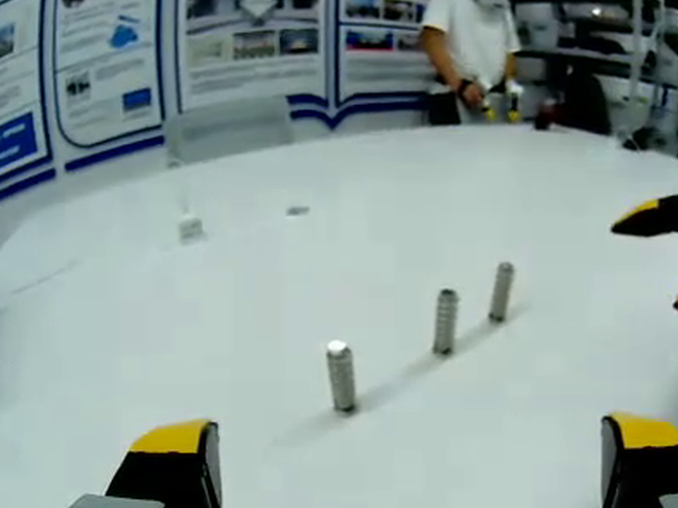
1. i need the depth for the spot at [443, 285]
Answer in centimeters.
Close to 36.5 cm.
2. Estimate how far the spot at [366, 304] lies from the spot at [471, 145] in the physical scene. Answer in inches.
Around 33.8 in.
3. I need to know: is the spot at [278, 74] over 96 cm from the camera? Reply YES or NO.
YES.
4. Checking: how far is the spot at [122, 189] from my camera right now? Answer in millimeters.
I'd say 849 mm.
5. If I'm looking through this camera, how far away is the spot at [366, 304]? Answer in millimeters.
349 mm from the camera.
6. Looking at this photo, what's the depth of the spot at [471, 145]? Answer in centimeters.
Close to 102.2 cm.
